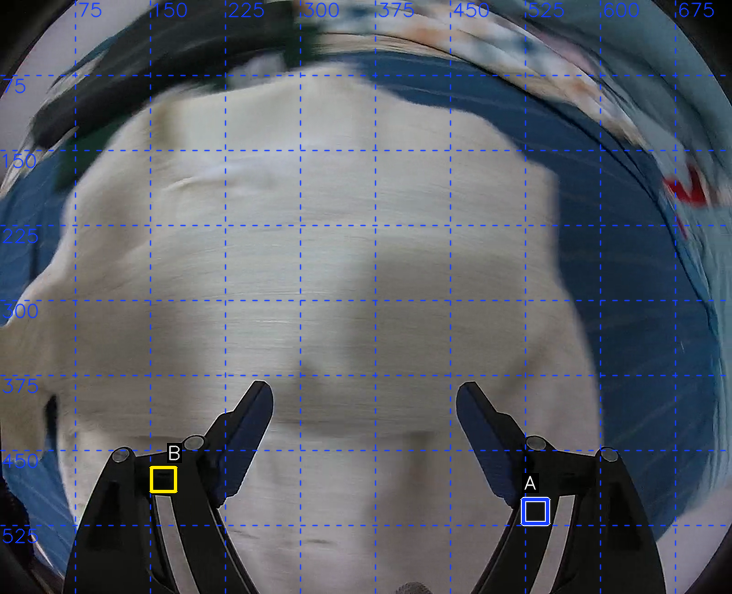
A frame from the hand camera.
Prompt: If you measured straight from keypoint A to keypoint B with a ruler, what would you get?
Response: 9.3 cm

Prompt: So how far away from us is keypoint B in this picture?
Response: 4.9 cm

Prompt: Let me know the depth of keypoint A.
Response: 4.2 cm

